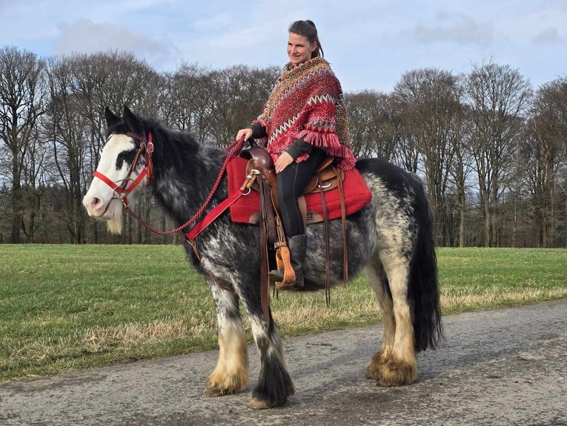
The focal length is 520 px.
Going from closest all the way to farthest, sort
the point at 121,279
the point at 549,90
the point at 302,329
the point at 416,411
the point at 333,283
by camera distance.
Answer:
the point at 416,411
the point at 333,283
the point at 302,329
the point at 121,279
the point at 549,90

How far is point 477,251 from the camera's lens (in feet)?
104

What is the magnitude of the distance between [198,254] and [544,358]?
394cm

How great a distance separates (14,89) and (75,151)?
23.6ft

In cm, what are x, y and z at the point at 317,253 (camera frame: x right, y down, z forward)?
(32, 38, 488)

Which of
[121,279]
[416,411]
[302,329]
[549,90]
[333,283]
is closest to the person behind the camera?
[416,411]

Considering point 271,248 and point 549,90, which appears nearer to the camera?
point 271,248

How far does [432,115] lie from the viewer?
1734 inches

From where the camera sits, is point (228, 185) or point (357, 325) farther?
point (357, 325)

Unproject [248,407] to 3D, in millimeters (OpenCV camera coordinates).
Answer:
(-293, 1635, 4375)

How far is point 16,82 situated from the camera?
140 feet

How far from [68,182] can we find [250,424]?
43.8 meters

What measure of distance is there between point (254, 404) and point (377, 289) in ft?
6.56

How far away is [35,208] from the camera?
142 ft

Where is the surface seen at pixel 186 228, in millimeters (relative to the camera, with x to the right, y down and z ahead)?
(-876, 144, 4695)

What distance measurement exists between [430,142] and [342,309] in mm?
38021

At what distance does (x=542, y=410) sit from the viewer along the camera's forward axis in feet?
13.6

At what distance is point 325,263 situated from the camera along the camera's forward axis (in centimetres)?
491

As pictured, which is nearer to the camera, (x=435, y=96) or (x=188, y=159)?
(x=188, y=159)

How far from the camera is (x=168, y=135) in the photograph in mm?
4808

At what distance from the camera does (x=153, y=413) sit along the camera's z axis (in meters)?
4.18

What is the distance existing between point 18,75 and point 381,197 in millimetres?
45192

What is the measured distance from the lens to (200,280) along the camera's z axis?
14.8 metres
